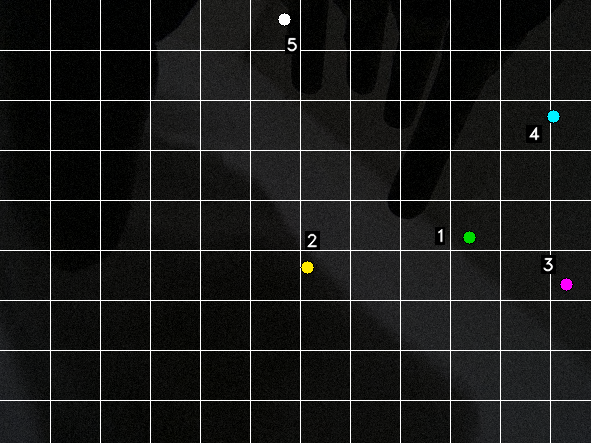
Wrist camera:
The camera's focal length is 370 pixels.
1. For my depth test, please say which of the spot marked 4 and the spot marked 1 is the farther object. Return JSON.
{"value": "spot marked 1"}
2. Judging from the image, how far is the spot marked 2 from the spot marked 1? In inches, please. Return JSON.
{"value_in": 14.3}
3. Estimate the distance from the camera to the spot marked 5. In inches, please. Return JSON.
{"value_in": 32.0}
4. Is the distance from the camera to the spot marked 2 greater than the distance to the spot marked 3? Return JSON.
{"value": false}
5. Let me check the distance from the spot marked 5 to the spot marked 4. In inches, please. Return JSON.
{"value_in": 22.6}
